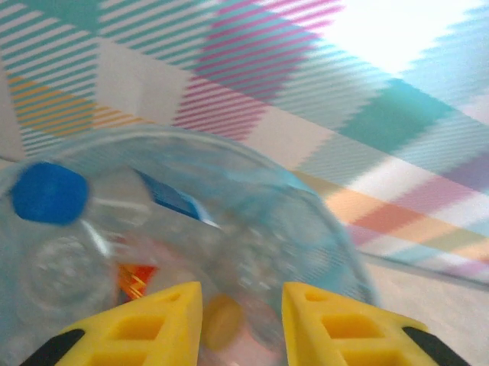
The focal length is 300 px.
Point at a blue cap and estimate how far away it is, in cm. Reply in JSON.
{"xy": [50, 192], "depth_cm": 14.4}
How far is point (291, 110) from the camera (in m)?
0.33
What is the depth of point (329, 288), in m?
0.22
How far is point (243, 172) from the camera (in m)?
0.23
